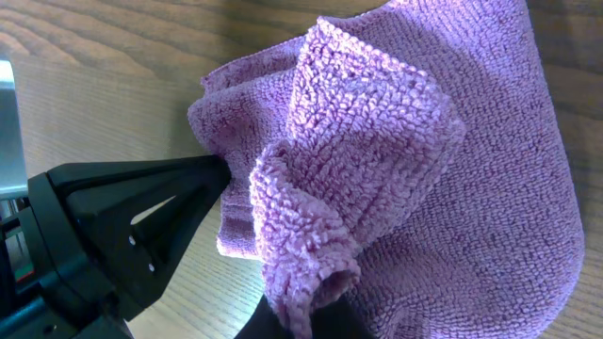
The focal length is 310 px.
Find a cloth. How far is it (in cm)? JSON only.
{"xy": [400, 206], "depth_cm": 10.9}
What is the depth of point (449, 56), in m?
0.119
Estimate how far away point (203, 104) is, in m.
0.164
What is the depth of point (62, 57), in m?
0.249
